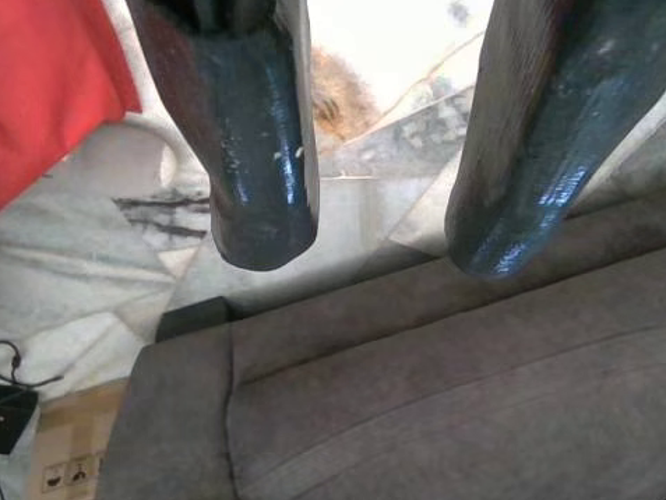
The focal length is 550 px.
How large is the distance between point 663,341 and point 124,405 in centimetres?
78.9

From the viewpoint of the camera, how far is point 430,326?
2.635ft

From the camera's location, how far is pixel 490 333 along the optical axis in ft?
2.479

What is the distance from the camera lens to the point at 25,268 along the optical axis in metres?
0.898

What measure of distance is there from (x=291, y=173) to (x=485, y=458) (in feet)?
2.338

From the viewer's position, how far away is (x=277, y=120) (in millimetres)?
62

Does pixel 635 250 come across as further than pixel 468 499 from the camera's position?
Yes

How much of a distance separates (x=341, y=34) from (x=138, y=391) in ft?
2.054

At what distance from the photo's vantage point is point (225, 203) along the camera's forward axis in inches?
3.00

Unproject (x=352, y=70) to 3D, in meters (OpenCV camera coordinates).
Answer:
(0.027, -0.241, 0.745)

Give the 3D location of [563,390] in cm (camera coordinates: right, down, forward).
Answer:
(29.2, 17.9, 69.1)

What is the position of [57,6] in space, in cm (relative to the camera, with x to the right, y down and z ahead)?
(-27.7, -24.5, 55.3)

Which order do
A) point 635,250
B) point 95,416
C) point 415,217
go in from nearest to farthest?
point 635,250 → point 415,217 → point 95,416

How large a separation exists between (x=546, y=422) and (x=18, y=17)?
29.16 inches

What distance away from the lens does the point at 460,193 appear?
0.323 ft

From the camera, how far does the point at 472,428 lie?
693 mm

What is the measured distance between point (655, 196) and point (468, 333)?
0.414 meters

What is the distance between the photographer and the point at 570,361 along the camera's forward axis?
702 millimetres

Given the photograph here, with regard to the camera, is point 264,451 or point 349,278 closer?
point 264,451

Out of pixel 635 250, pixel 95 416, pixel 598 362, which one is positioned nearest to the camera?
pixel 598 362

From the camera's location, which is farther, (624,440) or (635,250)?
(635,250)

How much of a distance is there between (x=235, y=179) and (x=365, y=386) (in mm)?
709

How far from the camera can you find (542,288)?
0.800 meters
